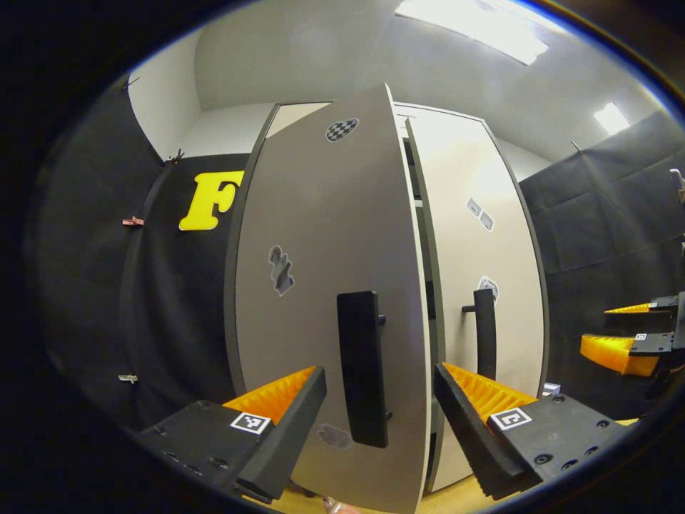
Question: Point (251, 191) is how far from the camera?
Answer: 35.1 cm

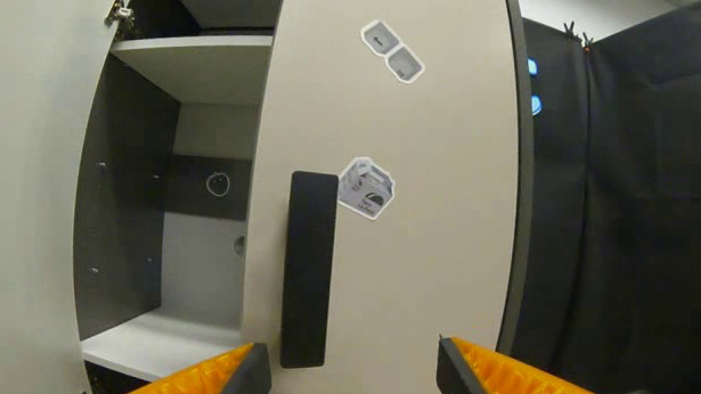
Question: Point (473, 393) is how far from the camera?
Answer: 9.6 cm

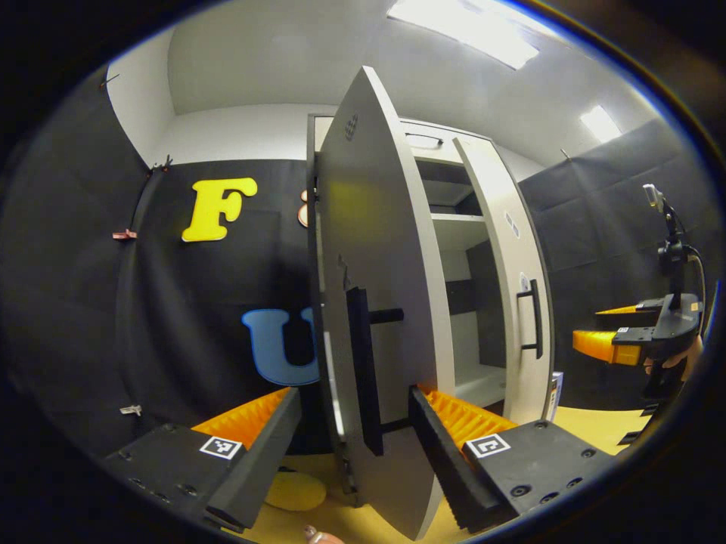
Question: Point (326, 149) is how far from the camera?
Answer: 36.5 cm

